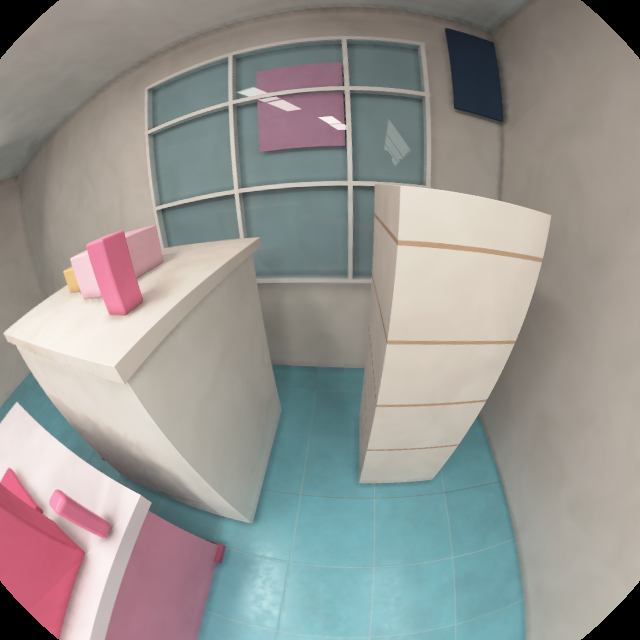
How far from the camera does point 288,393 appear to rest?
199.7cm

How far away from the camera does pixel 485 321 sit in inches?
25.62

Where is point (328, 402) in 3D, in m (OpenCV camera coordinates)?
(0.067, 0.655, 1.902)

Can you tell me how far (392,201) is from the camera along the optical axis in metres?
0.603

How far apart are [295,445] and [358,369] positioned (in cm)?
93.0

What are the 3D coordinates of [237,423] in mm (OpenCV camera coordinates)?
(-379, 476, 1035)

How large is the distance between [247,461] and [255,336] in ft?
2.209

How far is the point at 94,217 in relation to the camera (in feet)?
5.358

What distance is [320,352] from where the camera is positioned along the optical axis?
2181 millimetres

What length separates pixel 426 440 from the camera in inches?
39.19

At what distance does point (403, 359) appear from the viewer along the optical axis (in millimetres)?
754

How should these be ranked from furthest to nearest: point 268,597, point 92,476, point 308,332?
point 308,332
point 268,597
point 92,476

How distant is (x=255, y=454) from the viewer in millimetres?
1235

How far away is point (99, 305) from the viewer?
2.018 feet

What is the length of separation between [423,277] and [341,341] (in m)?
1.520

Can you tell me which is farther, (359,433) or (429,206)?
(359,433)

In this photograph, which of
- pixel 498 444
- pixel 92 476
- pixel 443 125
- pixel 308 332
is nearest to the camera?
pixel 92 476

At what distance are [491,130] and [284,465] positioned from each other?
268.9cm

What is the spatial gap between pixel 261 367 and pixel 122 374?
3.361 feet

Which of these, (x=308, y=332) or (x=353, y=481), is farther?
(x=308, y=332)

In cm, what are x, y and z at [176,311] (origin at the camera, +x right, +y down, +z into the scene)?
(-37.6, -2.2, 57.8)

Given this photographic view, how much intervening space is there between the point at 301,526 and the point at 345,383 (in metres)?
1.229

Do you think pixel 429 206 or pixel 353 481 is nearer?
pixel 429 206
